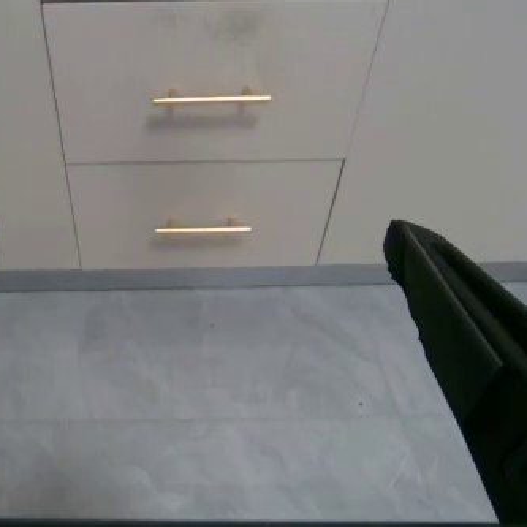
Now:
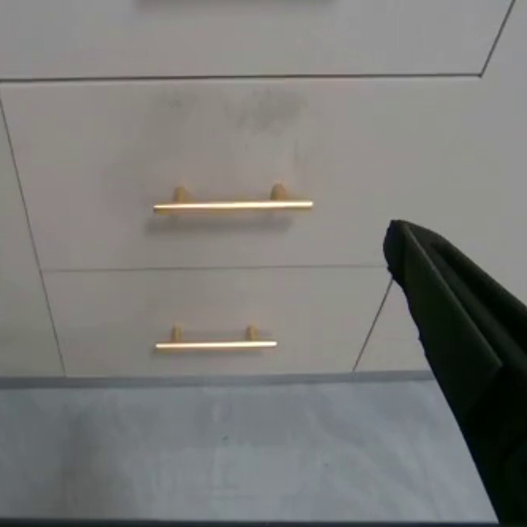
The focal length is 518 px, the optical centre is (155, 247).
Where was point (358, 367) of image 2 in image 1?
[321, 259]
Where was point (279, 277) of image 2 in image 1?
[250, 171]
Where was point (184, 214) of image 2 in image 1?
[176, 113]
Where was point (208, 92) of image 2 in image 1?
[192, 11]
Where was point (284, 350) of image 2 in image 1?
[258, 237]
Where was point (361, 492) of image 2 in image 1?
[322, 360]
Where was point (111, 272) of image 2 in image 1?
[121, 167]
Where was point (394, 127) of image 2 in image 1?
[328, 40]
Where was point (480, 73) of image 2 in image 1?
out of view
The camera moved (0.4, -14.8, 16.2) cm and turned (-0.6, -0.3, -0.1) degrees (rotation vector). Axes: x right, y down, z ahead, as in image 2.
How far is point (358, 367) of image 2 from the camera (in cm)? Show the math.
Match in image 1: (321, 259)
Lens distortion: small
Without the rotation = (321, 259) rotated by (0.6, 0.3, 0.1) degrees = (324, 254)
Disparity in y = 254 - 367 = -113 px
Pixels from centre = 254 - 247 = 7 px
Depth = (focal length · move down - pixels from centre · move ahead) / disparity = (518 · (-14.8) - 7 · 16.2) / (-113) = (-7666.4 - 113.4) / (-113) = -7779.8 / (-113) = 68.8 cm
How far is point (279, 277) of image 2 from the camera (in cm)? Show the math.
Match in image 1: (250, 171)
Lens distortion: small
Without the rotation = (250, 171) rotated by (0.6, 0.3, 0.1) degrees = (253, 166)
Disparity in y = 166 - 277 = -111 px
Pixels from centre = 166 - 247 = -81 px
Depth = (focal length · move down - pixels from centre · move ahead) / disparity = (518 · (-14.8) - (-81) · 16.2) / (-111) = (-7666.4 - (-1312.2)) / (-111) = -6354.2 / (-111) = 57.2 cm
